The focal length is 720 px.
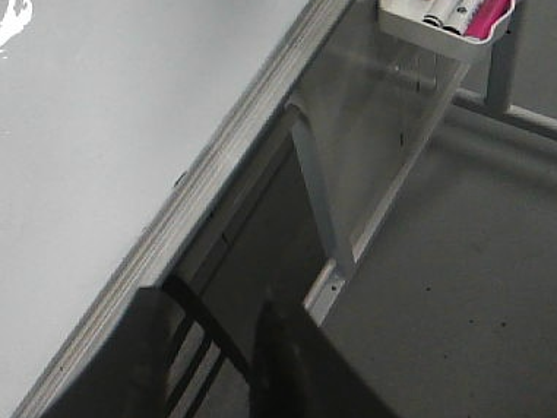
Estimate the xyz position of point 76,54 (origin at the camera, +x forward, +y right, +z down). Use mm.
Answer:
(290, -84, -64)

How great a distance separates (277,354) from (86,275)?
0.22 m

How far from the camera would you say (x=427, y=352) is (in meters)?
1.13

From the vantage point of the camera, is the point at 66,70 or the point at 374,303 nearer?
the point at 66,70

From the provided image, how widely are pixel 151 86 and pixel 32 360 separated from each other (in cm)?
12.4

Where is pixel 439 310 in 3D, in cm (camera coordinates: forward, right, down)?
(115.1, 24.2, 15.1)

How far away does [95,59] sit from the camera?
29.5 cm

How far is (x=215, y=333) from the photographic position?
0.50m

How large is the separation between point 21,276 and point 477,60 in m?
0.38

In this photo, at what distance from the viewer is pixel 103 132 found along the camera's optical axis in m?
0.30

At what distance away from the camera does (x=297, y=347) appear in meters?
0.09

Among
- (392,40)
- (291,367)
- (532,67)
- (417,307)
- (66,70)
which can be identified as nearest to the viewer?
(291,367)

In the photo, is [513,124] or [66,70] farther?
[513,124]

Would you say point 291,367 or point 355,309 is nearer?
point 291,367

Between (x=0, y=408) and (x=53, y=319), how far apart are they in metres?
0.04

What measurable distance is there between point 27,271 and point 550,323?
3.206 feet

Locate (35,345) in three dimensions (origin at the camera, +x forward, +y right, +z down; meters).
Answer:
(0.291, -0.098, 0.055)

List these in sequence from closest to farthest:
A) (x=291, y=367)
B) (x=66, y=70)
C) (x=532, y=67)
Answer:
(x=291, y=367)
(x=66, y=70)
(x=532, y=67)

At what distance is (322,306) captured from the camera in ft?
2.39

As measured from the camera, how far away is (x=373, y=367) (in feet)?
3.71

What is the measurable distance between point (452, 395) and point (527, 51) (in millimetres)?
617

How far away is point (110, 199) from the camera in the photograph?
0.30 metres

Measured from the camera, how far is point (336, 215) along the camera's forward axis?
2.127ft
